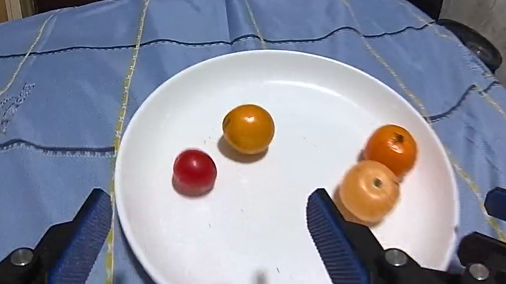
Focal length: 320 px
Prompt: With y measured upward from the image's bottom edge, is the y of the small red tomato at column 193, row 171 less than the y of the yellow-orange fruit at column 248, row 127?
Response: yes

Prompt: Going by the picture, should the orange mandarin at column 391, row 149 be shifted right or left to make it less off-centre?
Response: left

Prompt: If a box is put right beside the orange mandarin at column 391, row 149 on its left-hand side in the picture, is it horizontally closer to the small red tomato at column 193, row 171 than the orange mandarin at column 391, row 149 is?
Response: yes

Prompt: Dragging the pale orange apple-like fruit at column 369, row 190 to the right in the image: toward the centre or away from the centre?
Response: away from the centre

